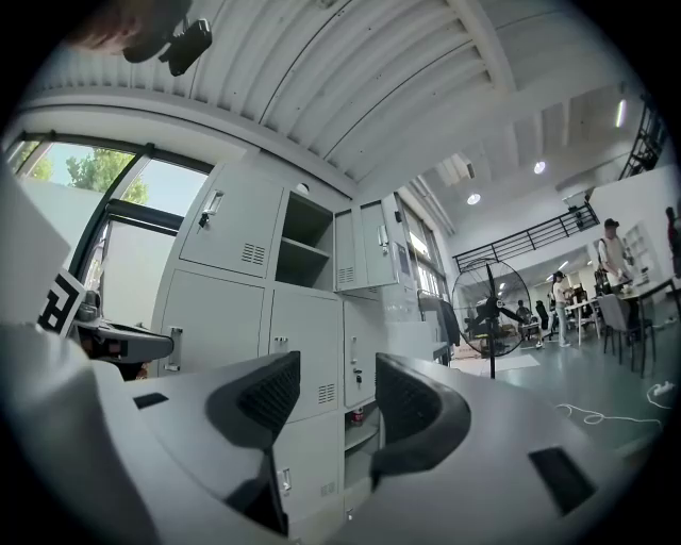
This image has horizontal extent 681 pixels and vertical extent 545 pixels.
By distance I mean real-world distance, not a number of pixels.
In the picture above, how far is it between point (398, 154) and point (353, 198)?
0.67 m

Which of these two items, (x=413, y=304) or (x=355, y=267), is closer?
(x=355, y=267)

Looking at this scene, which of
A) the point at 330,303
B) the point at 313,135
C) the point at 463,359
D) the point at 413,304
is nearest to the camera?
the point at 330,303

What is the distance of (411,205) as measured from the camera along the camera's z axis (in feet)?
13.83

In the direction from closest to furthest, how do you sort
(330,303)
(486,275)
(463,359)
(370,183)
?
(330,303) → (486,275) → (370,183) → (463,359)

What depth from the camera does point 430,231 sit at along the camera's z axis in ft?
17.18

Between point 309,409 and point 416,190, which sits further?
point 416,190

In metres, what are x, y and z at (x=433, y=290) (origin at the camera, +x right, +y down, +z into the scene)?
(2.434, 0.353, 3.710)

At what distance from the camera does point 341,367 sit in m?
0.56

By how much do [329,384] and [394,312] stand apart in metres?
0.78

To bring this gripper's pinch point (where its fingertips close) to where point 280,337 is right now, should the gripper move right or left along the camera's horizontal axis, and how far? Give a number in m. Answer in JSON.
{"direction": "left", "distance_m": 0.168}

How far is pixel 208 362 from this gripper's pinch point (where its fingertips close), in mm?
413

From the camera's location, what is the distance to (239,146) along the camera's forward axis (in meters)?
0.97

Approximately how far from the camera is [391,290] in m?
1.19

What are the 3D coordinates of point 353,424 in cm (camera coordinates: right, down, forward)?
(8.8, 81.7, 69.4)

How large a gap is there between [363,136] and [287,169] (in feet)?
2.55

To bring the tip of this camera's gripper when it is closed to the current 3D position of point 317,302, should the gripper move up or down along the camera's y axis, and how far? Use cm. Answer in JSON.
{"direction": "down", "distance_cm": 4.5}

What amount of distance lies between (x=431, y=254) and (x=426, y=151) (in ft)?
13.37

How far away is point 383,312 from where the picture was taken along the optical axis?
824 mm

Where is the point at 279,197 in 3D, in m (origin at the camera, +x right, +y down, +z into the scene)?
(-0.240, -0.323, 0.595)

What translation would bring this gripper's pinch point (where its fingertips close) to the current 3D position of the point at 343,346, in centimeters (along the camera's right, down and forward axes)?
(2.8, 22.4, 49.3)

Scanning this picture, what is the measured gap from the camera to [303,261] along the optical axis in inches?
30.67

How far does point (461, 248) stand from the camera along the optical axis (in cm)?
483.7

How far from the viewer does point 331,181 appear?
4.992 feet

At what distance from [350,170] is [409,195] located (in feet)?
10.11

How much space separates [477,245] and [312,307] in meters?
6.32

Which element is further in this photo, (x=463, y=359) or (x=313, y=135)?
(x=463, y=359)
